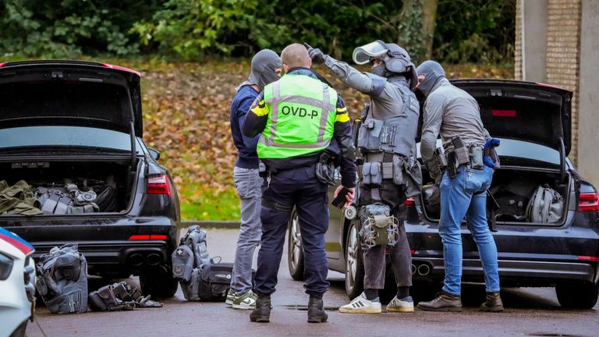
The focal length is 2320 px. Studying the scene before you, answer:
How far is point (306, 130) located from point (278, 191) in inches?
18.2

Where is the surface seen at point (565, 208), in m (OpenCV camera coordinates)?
(2.12, 0.32, 18.50)

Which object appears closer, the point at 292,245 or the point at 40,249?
the point at 40,249

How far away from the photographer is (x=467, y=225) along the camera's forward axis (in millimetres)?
18031

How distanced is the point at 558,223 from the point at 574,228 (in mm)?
170

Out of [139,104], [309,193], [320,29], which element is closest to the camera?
[309,193]

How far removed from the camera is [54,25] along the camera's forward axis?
50.7 m

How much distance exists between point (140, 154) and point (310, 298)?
318cm

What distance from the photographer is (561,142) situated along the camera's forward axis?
62.0 ft

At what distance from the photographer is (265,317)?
52.9 ft

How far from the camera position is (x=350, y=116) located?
138 feet

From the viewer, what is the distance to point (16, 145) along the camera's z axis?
61.4 ft

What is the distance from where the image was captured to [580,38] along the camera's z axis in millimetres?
35719

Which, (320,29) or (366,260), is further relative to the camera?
(320,29)

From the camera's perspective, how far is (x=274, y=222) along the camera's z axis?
16.1 metres

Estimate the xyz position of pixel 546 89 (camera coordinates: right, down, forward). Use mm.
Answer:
(1980, -635, 18578)

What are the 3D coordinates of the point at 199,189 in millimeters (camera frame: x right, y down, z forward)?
(-1519, 313, 35094)

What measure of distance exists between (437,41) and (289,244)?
3168cm

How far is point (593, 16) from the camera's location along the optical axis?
35.0 meters

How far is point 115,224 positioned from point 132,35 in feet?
114

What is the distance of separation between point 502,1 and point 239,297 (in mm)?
35987

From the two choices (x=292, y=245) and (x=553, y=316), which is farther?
(x=292, y=245)

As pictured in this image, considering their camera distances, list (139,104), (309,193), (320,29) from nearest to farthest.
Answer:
(309,193)
(139,104)
(320,29)
